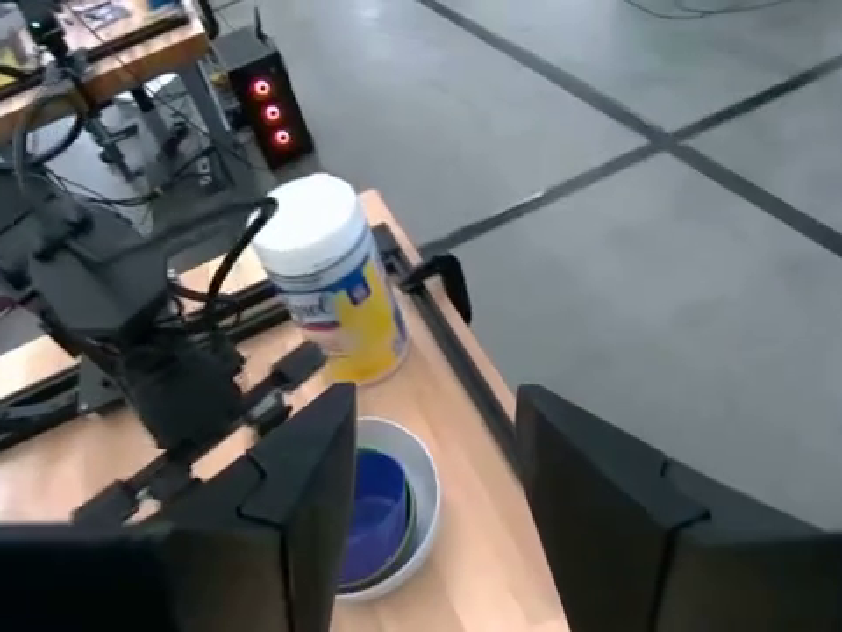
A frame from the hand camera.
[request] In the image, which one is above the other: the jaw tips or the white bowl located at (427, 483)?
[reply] the jaw tips
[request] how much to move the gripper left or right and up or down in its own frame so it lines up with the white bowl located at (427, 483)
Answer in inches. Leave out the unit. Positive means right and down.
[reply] 0.9, 9.9
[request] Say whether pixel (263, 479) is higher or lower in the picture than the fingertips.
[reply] lower
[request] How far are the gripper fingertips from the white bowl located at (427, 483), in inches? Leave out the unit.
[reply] 15.9
